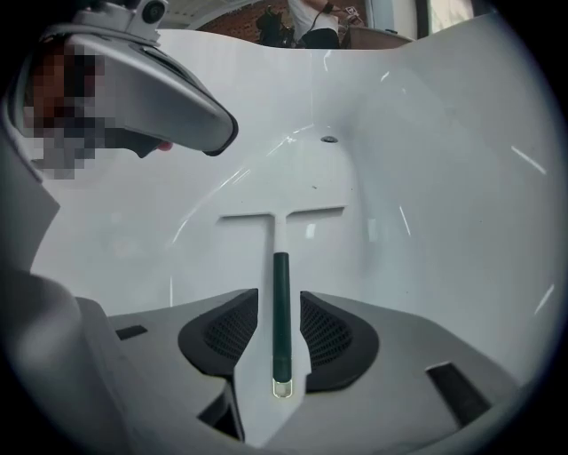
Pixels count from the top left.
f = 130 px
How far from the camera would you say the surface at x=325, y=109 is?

Its depth is about 43.1 cm.

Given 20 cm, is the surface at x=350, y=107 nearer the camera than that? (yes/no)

no

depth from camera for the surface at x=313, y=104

Looks like 43.2 cm.

